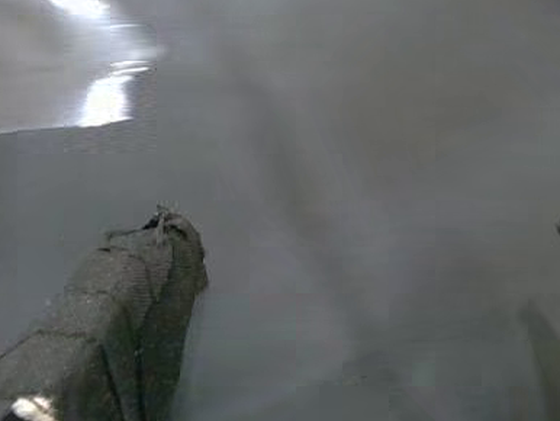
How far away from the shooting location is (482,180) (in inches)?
6.04

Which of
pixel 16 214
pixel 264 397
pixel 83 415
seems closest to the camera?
pixel 83 415

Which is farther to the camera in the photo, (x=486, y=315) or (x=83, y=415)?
(x=486, y=315)

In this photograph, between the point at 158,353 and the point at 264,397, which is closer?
the point at 158,353

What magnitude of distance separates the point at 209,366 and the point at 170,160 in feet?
0.19

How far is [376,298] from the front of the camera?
0.414 feet

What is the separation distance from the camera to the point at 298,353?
0.380ft

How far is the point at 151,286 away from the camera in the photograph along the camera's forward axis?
83 mm

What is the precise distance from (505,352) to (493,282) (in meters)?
0.02

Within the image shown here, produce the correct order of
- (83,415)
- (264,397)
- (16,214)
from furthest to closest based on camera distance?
(16,214) → (264,397) → (83,415)

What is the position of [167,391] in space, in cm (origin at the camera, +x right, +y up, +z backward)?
(-1.6, -2.6, -9.0)

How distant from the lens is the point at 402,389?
114 millimetres

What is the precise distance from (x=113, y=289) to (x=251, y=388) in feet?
0.14

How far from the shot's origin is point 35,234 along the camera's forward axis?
0.13m

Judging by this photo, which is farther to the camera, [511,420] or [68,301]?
[511,420]

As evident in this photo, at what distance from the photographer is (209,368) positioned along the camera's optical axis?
0.11 m

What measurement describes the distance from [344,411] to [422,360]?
2.0cm

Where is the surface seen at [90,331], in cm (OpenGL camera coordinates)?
(-2.1, -1.3, -6.9)

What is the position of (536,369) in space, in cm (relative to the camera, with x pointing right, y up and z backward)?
(5.3, -3.3, -11.7)

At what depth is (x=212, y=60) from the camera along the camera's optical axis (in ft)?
0.58

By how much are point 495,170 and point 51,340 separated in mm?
125

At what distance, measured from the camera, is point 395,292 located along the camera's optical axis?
0.419ft

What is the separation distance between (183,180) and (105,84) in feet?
0.14
